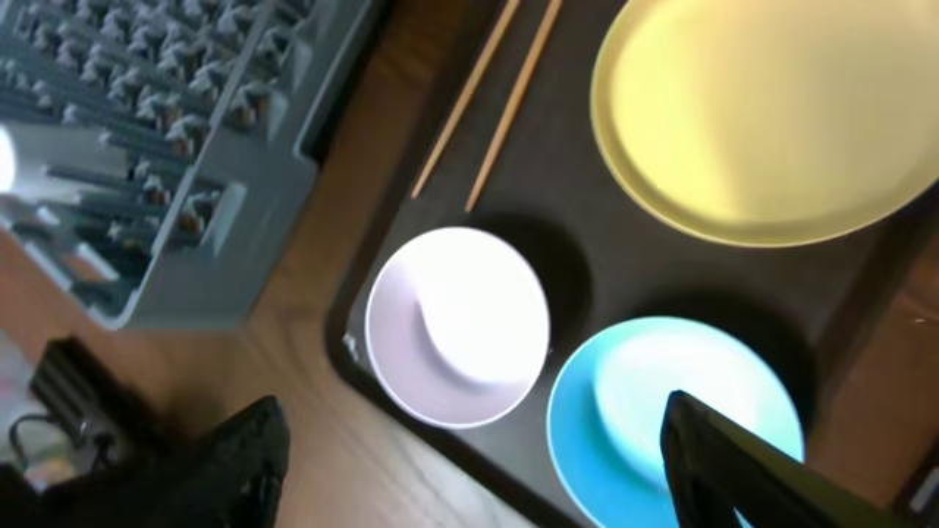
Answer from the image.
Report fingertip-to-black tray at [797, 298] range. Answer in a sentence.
The separation between the fingertips and the black tray at [797, 298] measures 24.8 centimeters.
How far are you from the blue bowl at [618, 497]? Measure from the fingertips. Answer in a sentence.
The Euclidean distance from the gripper fingertips to the blue bowl at [618, 497] is 21.7 centimeters.
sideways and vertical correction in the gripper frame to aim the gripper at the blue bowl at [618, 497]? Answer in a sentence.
To center the blue bowl at [618, 497] on the tool axis, the gripper moves 8.6 centimeters right and 16.2 centimeters down.
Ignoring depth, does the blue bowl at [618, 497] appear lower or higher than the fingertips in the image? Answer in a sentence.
In the image, the blue bowl at [618, 497] appears lower than the fingertips.
